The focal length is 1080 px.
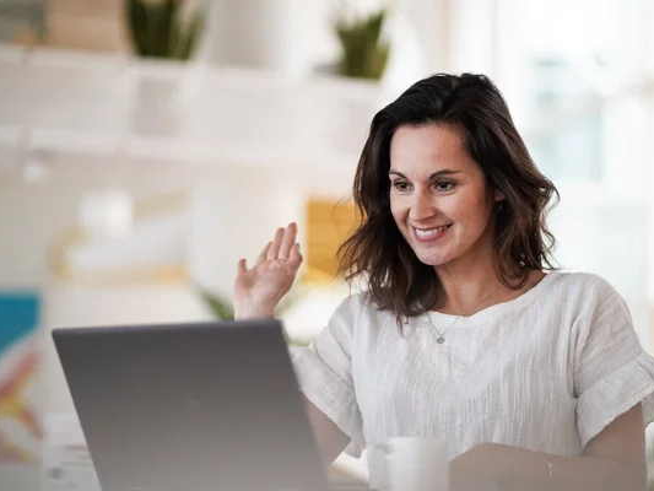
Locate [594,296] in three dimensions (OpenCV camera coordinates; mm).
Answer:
(489, 93, 1968)

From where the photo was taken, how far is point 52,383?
5877 millimetres

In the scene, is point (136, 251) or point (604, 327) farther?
point (136, 251)

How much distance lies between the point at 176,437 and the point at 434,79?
946 millimetres

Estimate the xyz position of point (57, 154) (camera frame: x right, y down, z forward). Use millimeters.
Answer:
(-1461, -495, 5818)

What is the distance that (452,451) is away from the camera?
2.01 m

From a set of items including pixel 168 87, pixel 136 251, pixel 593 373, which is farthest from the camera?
pixel 136 251

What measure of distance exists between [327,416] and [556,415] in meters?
0.45

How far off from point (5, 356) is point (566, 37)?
374 cm

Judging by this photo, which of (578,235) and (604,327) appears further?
(578,235)

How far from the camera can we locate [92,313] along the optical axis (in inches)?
235

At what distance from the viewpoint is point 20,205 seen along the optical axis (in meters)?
9.43

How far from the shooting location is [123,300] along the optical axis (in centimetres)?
603

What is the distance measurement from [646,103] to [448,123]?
387 centimetres

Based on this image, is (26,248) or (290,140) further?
(26,248)

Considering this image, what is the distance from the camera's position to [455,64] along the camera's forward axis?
742 cm

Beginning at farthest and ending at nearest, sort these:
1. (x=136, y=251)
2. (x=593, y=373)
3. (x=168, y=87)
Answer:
(x=136, y=251), (x=168, y=87), (x=593, y=373)

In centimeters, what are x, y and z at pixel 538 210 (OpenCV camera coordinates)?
(40, -7, 207)

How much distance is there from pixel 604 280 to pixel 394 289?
415mm

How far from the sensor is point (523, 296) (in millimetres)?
2070

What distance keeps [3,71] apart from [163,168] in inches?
40.1

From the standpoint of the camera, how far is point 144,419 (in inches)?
58.8

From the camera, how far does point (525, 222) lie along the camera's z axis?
6.66ft
